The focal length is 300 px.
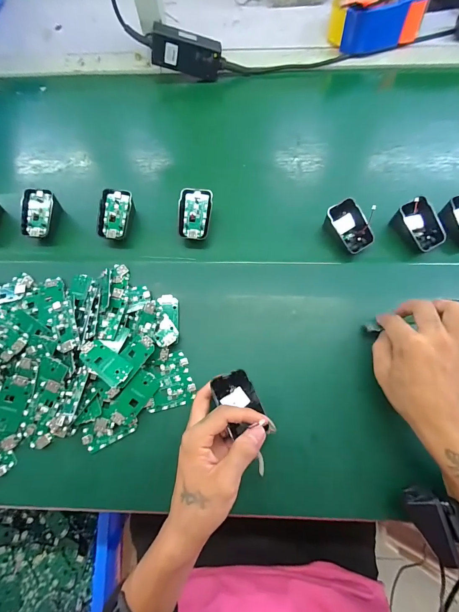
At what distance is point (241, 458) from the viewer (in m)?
0.267

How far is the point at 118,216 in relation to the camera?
424 millimetres

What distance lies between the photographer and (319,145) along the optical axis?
682mm

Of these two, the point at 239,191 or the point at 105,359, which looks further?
the point at 239,191

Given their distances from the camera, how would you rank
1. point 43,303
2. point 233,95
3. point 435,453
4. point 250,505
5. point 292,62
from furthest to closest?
point 233,95 > point 292,62 > point 43,303 > point 250,505 > point 435,453

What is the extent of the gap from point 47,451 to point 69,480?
0.041 meters

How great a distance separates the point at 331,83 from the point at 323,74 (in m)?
0.024

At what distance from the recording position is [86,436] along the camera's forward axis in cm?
34.5

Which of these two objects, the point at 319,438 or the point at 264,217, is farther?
the point at 264,217

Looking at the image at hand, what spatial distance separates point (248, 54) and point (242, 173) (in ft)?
0.725

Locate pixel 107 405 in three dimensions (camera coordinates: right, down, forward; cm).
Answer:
(-14.3, 11.6, 35.4)

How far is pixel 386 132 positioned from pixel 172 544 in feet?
2.634

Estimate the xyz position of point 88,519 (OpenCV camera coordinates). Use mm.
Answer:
(-290, 437, 618)

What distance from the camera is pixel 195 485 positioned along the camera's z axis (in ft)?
0.866

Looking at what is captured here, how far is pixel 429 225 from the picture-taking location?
41.1 cm

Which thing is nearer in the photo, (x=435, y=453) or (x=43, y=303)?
(x=435, y=453)

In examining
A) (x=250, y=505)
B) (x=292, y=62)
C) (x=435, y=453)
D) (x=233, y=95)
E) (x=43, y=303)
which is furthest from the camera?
(x=233, y=95)

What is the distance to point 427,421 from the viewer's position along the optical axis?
281 millimetres

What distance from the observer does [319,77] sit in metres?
0.596

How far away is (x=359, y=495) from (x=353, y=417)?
79 mm

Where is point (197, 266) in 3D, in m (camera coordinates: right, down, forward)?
(-0.046, -0.056, 0.430)

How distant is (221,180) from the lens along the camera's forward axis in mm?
710

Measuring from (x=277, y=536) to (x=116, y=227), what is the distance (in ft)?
1.613
